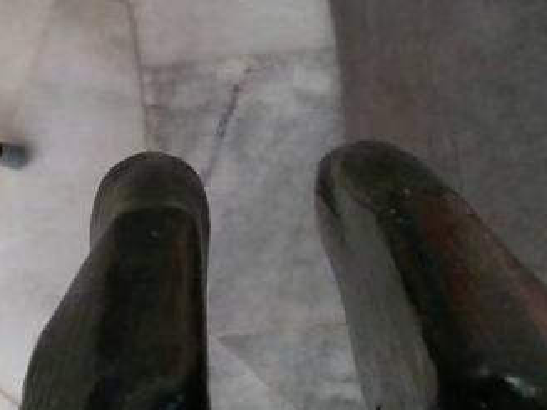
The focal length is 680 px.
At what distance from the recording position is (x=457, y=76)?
319mm

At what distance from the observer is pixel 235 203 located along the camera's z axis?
2.243 ft

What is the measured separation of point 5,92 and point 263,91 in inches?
10.68

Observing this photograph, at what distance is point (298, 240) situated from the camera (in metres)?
0.68

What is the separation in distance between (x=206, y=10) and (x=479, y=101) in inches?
18.56

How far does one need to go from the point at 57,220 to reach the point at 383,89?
40.8cm

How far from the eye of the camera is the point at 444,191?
8.1cm

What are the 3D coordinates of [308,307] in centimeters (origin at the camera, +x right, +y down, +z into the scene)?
(3.3, 9.8, 67.0)

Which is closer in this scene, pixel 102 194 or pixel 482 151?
pixel 102 194

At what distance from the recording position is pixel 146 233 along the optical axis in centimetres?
7.2

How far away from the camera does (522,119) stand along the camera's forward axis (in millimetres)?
299

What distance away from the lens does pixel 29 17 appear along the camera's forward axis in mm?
702

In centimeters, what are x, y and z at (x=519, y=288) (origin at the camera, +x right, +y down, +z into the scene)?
(2.3, 0.8, 6.9)

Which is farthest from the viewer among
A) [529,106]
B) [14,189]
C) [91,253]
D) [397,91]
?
[14,189]

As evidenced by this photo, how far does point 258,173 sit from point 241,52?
0.436 ft

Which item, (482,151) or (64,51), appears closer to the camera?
(482,151)

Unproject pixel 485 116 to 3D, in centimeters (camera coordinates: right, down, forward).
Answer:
(9.2, -3.9, 31.0)

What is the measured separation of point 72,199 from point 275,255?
21.0 cm

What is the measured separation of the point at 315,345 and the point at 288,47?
1.010ft

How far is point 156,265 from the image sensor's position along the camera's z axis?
67 mm

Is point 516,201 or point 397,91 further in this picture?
point 397,91

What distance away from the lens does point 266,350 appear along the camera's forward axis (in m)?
0.66

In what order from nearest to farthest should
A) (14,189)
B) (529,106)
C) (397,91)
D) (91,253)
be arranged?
(91,253), (529,106), (397,91), (14,189)
